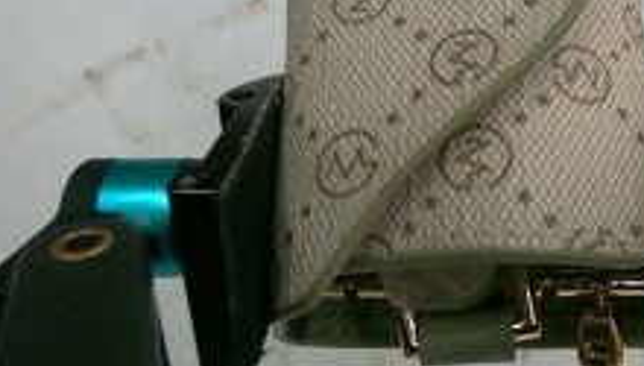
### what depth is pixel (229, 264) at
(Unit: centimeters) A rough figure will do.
8 cm or so.

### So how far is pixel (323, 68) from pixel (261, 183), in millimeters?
It's about 19 mm.

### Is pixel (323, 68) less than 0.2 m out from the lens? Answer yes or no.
Yes

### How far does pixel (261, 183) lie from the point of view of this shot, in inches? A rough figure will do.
Its depth is about 4 in.

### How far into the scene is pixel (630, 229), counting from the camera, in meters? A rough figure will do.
0.08 m or so.

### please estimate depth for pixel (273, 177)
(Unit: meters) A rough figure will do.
0.10 m from the camera.

